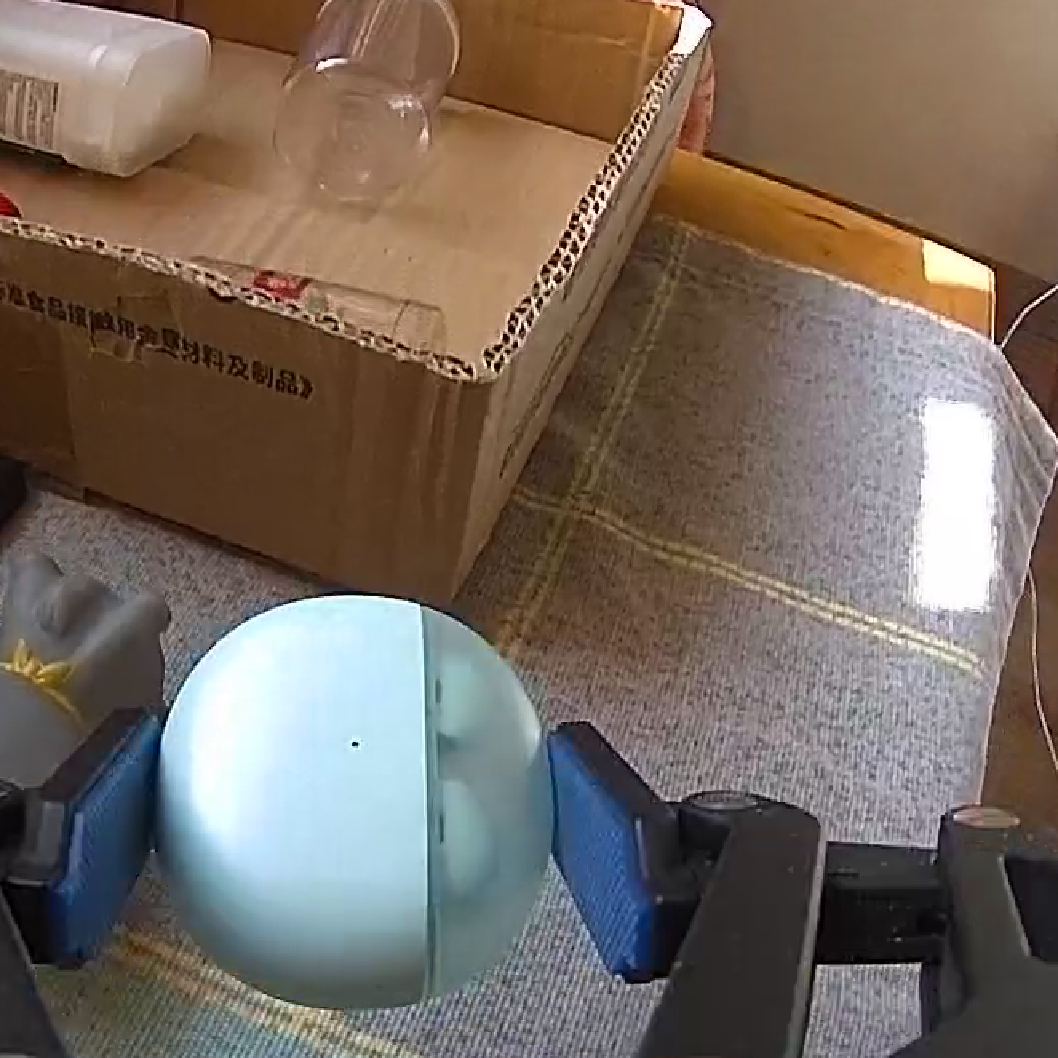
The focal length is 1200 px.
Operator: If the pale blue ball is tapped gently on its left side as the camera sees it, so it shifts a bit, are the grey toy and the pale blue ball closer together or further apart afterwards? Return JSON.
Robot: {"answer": "further apart"}
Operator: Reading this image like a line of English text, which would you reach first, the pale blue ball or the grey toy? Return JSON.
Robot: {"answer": "the grey toy"}
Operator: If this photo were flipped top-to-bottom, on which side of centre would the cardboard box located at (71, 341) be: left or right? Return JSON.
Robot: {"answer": "left"}
